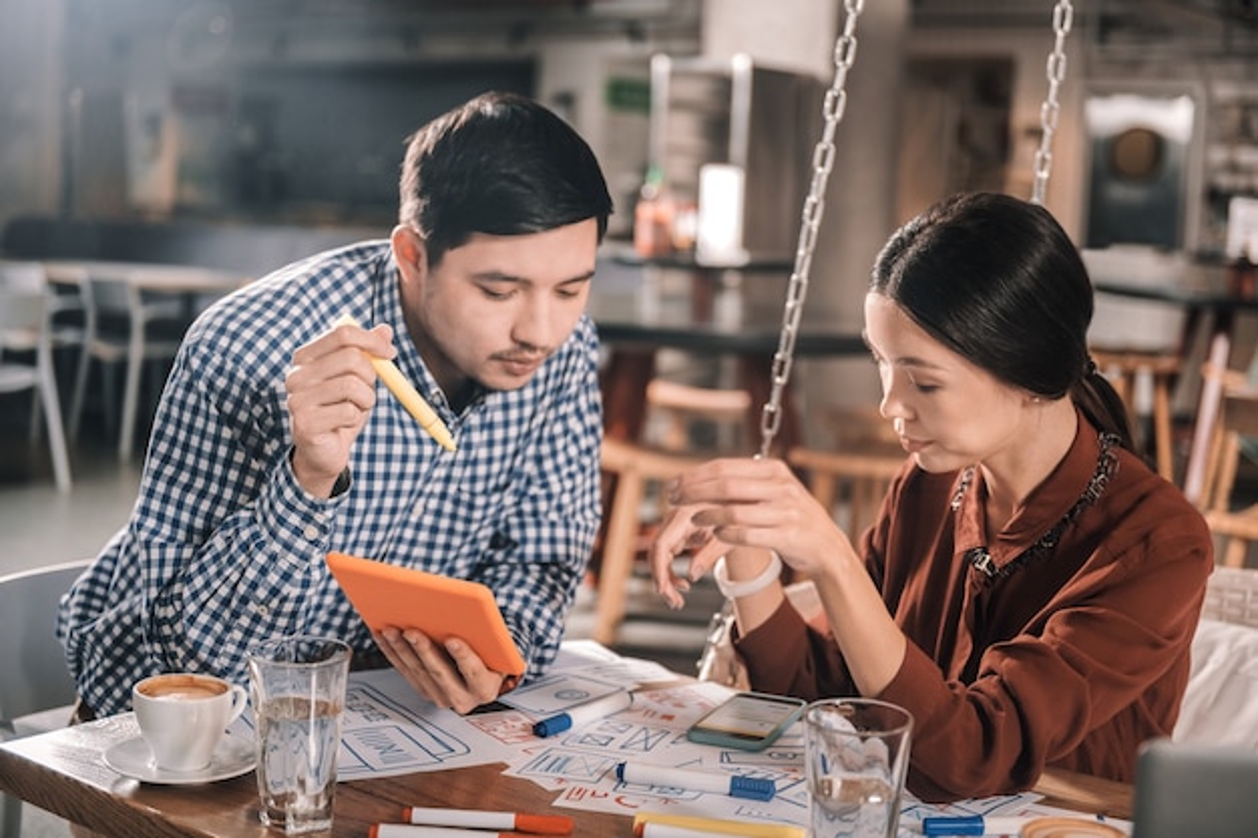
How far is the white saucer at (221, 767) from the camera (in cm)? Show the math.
Edges: (104, 763), (257, 758)
Real size across the view ≈ 15.0 cm
Size in pixels = √((257 − 104)² + (763 − 758)²) = 153 px
Focal length ≈ 1480 px
Distance from the camera = focal length × real size ÷ size in pixels = 1480 × 15.0 ÷ 153 = 145.1 cm
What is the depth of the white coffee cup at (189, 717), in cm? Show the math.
Edges: (132, 703), (246, 703)
Real size across the view ≈ 10.9 cm
Size in pixels = 246 − 132 = 114 px
Distance from the camera = focal length × real size ÷ size in pixels = 1480 × 10.9 ÷ 114 = 141.5 cm
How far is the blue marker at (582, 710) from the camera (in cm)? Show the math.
Edges: (533, 733), (634, 696)
Real size across the view ≈ 12.2 cm
Size in pixels = √((634 − 533)² + (733 − 696)²) = 108 px
Distance from the camera = focal length × real size ÷ size in pixels = 1480 × 12.2 ÷ 108 = 167.2 cm
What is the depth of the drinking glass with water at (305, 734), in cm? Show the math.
Edges: (299, 636), (299, 834)
Real size across the view ≈ 17.8 cm
Size in pixels = 834 − 636 = 198 px
Distance from the camera = focal length × real size ÷ size in pixels = 1480 × 17.8 ÷ 198 = 133.1 cm
